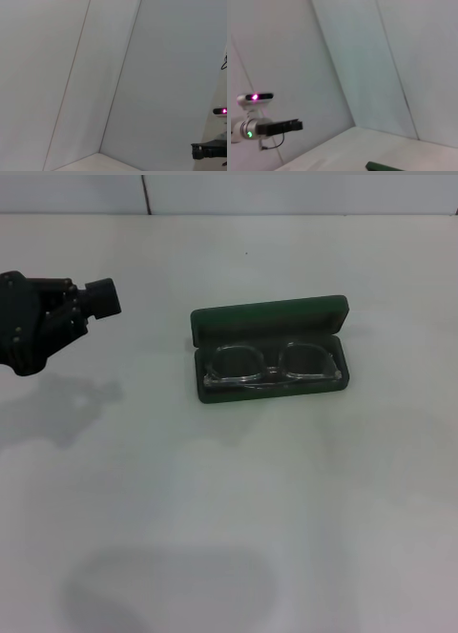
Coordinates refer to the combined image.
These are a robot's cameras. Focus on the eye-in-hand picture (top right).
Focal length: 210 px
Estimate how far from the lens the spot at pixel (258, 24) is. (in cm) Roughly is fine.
About 88 cm from the camera.
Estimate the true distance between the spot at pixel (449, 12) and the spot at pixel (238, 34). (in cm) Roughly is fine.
Estimated: 75 cm.
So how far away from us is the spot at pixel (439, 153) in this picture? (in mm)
Roughly 613 mm from the viewpoint.
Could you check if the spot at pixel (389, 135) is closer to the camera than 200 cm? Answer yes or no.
Yes.
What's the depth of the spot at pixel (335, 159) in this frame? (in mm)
Approximately 811 mm.
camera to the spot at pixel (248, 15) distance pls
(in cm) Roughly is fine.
86 cm from the camera.
